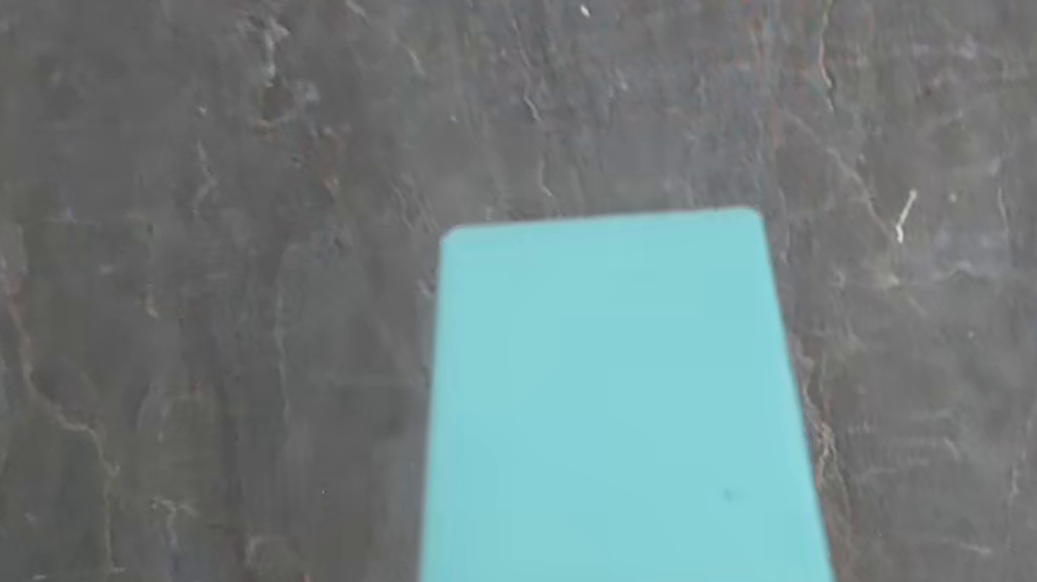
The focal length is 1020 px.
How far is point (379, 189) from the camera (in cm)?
36.2
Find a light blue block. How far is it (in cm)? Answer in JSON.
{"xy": [621, 502], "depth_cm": 8.0}
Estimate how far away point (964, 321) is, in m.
0.31
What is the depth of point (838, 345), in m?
0.32
